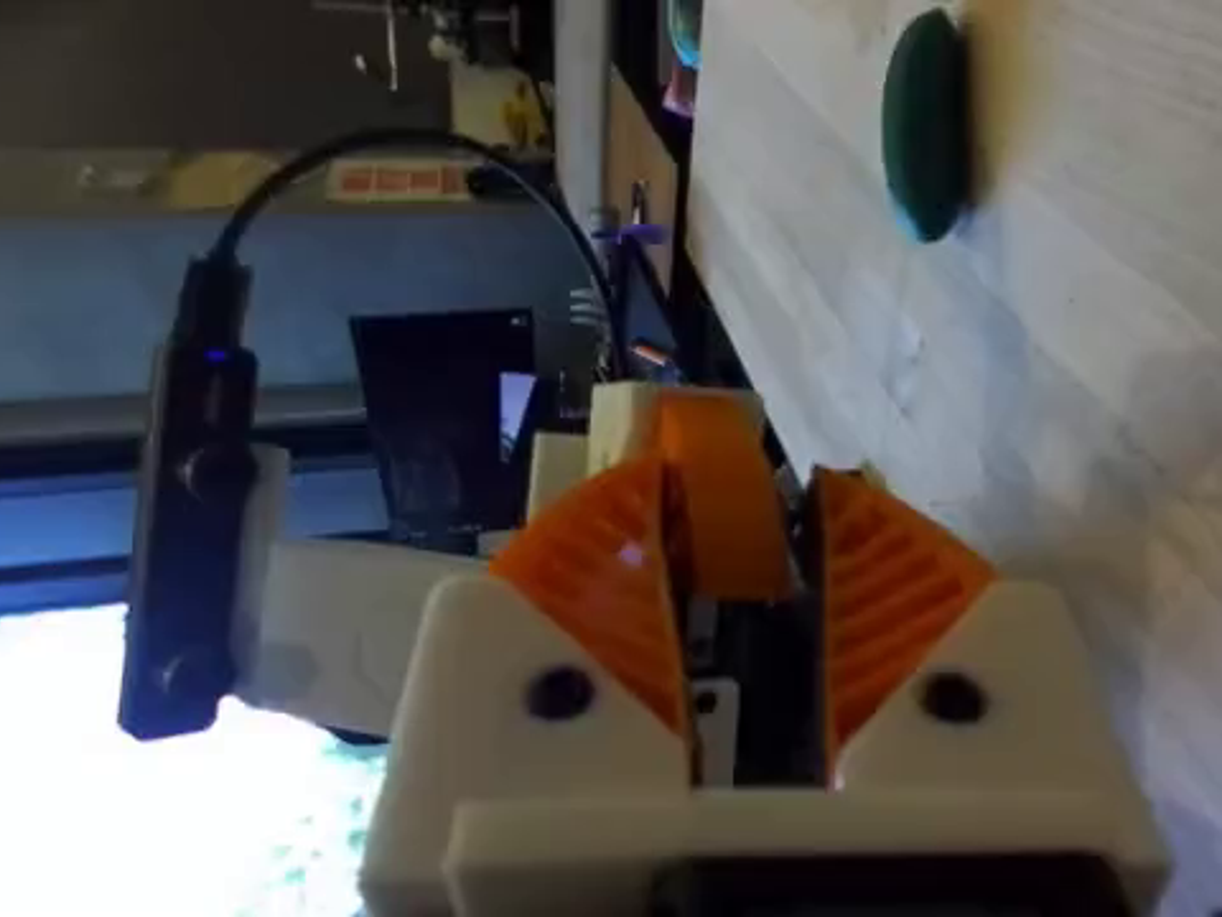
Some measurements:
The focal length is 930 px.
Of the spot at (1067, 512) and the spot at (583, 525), the spot at (583, 525) is higher.
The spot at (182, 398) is 28.7 cm above the tabletop.
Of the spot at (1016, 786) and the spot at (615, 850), the spot at (615, 850) is higher.
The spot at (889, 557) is 14.7 cm above the tabletop.
